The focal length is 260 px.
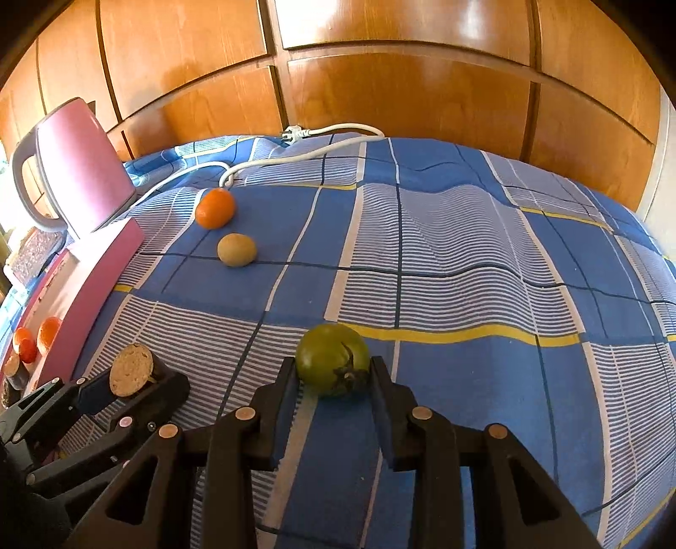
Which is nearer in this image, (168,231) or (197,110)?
(168,231)

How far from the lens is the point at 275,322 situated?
0.149 m

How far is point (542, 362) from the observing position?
108 millimetres

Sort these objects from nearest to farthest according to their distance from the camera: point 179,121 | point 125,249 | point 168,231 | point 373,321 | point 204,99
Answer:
point 373,321 → point 125,249 → point 168,231 → point 204,99 → point 179,121

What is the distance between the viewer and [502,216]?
188 mm

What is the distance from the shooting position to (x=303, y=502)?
82 millimetres

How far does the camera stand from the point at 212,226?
21.4 cm

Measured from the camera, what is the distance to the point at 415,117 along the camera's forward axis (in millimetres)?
302

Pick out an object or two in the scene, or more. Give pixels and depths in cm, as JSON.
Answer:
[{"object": "cloth", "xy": [464, 269], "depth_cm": 15.5}, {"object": "green tomato", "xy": [332, 365], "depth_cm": 10.2}]

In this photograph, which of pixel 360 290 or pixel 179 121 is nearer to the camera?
pixel 360 290

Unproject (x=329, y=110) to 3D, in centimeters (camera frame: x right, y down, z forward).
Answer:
(-0.4, -27.6, 31.7)

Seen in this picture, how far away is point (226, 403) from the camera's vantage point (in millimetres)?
116

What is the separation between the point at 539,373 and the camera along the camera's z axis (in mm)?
104

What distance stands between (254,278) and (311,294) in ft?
0.148

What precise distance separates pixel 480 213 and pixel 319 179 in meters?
0.163

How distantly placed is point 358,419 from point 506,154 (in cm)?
43.4

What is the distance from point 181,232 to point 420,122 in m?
0.351

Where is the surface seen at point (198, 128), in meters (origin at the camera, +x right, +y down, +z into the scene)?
(-0.242, -0.299, 0.352)
